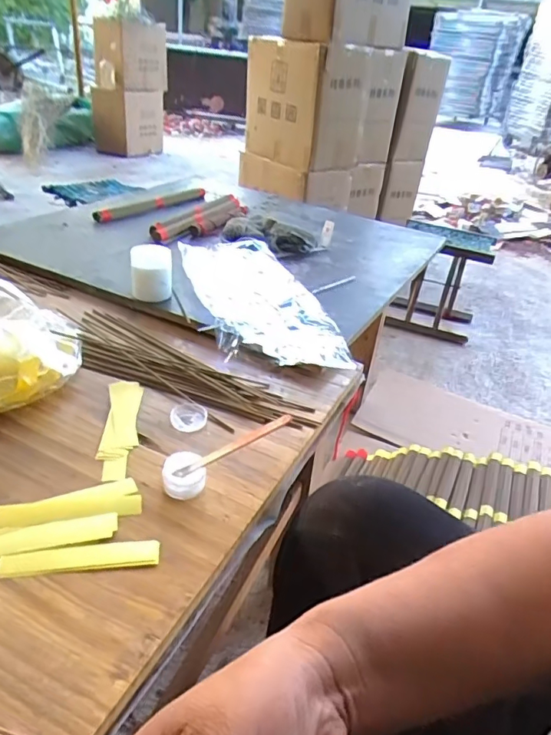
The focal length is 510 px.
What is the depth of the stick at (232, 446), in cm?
44.3
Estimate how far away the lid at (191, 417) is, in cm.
53.3
